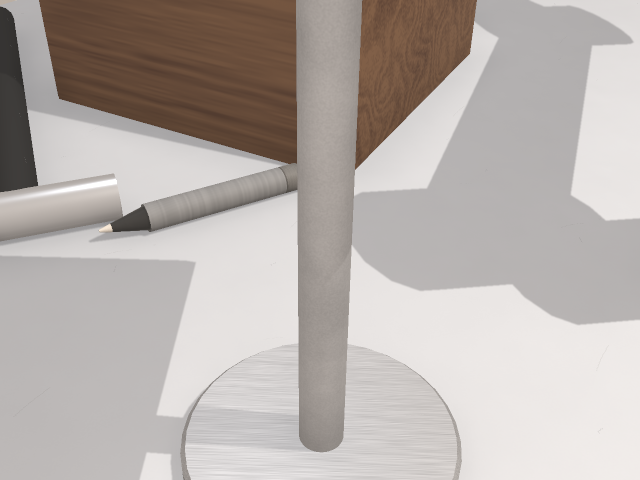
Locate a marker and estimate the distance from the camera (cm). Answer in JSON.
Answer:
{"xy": [207, 200], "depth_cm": 44.7}

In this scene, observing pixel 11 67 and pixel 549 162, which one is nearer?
pixel 549 162

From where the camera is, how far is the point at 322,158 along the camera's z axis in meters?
0.230

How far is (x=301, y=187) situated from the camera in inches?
9.49

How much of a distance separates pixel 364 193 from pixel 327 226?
0.237 m

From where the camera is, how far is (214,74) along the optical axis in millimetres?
499

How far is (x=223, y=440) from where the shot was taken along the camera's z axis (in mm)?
312

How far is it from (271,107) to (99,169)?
0.386 ft

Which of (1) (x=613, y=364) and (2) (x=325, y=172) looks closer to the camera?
(2) (x=325, y=172)

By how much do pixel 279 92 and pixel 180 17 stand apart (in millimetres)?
79

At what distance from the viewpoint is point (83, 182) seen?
43.6 cm

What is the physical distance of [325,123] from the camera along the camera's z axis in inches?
8.80

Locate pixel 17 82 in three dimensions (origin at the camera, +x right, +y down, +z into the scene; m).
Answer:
(-0.216, -0.112, 0.555)

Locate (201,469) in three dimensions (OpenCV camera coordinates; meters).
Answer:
(-0.046, 0.089, 0.300)

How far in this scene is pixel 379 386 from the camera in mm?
337

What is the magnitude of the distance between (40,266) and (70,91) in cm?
20.2

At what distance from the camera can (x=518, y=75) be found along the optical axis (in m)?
0.627
